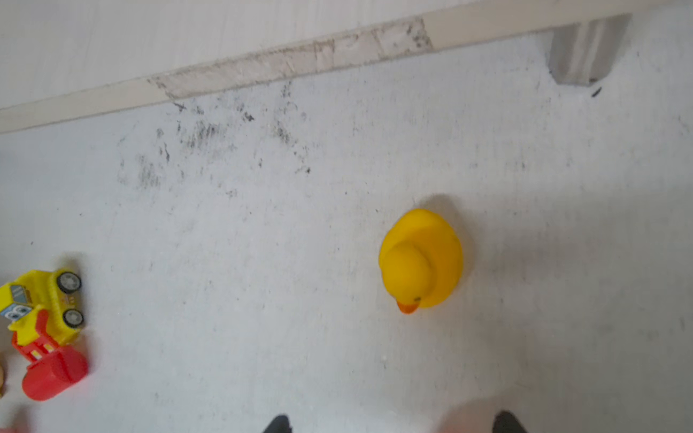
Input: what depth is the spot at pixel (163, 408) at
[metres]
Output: 0.205 metres
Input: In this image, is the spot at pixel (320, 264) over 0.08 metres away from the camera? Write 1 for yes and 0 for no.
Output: 1
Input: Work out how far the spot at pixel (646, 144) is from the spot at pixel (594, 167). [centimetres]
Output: 2.0 centimetres
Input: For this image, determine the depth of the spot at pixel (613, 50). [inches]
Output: 5.4 inches
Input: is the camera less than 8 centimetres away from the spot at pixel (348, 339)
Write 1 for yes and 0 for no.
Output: 0
